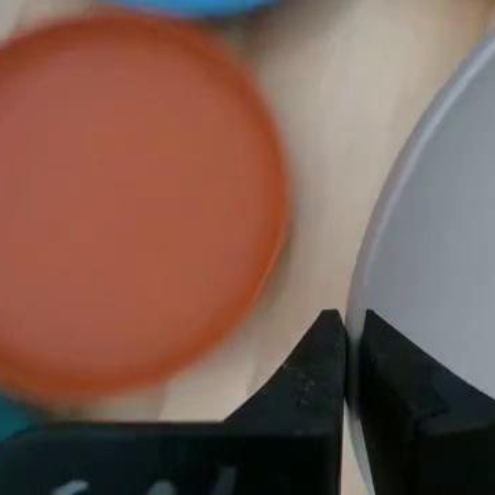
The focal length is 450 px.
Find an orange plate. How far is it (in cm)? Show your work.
Position in the image: (96, 219)
Endpoints: (43, 29), (147, 383)
Size in the image = √((147 − 43)² + (383 − 29)²) = 369 px
Physical size ≈ 19.6 cm
Depth = focal length × physical size / size in the image = 450 × 19.6 / 369 = 23.9 cm
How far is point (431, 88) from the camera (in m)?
0.250
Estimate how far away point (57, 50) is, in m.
0.244
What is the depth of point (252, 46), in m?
0.261
